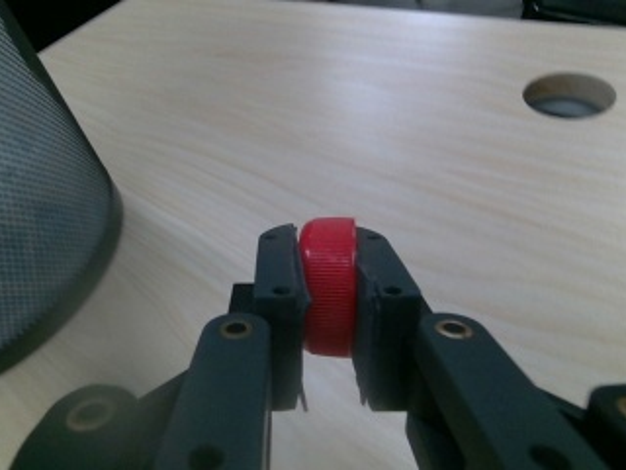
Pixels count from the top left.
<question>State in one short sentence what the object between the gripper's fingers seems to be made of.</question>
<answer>It seems to be made of plastic.</answer>
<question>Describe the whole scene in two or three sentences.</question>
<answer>A dark gripper holds a ridged red cap between its two fingers above a pale wood-grain surface. A dark object with a mesh-like texture stands at the left, and there is a round hole in the surface at the upper right.</answer>
<question>camera to pixel (18,192) distance pls
A rough figure will do.</question>
<answer>0.20 meters.</answer>
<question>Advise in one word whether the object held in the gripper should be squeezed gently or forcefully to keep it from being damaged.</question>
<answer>Gently</answer>
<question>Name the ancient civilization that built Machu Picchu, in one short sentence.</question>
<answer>Machu Picchu was built by the Inca civilization.</answer>
